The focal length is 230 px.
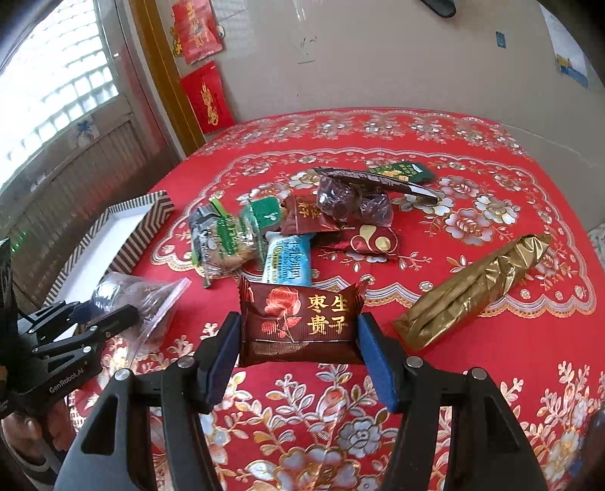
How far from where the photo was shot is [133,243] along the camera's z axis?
0.261 meters

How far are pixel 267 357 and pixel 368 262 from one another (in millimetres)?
125

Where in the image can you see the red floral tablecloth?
[527, 353]

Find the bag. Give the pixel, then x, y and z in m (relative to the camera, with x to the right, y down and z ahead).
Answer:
[144, 299], at (-0.137, 0.045, 0.165)

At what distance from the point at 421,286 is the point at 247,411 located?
161 millimetres

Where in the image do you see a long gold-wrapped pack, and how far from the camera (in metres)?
(473, 291), 0.124 metres

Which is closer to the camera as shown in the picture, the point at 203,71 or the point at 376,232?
the point at 376,232

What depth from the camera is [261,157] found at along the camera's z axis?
408mm

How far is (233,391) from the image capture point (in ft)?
0.452

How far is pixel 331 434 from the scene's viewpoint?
10.7cm

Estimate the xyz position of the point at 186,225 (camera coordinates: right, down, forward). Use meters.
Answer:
(-0.165, -0.030, 0.301)

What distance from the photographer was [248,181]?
348mm

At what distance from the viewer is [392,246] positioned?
0.191 metres

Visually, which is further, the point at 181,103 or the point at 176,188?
the point at 181,103

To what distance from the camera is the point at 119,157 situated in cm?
51.4

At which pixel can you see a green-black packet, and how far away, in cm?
(405, 172), 26.5 cm

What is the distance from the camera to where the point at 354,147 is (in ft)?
1.192

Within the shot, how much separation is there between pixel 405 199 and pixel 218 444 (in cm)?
29.1

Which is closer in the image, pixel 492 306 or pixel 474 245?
pixel 492 306

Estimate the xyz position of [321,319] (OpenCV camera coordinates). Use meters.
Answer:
(0.009, 0.036, 0.110)
